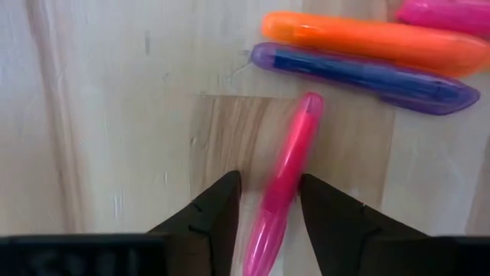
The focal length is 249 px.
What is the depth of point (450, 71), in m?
0.08
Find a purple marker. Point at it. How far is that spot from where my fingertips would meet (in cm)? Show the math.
Where the fingertips would meet: at (270, 184), depth: about 11.0 cm
Purple marker: at (367, 73), depth: about 7.8 cm
Ahead = object depth - fingertip depth = 7.8 - 11.0 = -3.2 cm
Right of the fingertips: about 2.8 cm
Down from the fingertips: about -4.0 cm
Distance = sqrt(ahead^2 + right^2 + down^2) = sqrt((-3.2)^2 + 2.8^2 + (-4.0)^2) = 5.8 cm
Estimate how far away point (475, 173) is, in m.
0.10
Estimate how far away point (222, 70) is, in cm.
8.1
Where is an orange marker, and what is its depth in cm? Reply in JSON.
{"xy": [367, 38], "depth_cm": 7.8}
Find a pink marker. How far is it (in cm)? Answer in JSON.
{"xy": [289, 165], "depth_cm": 8.7}
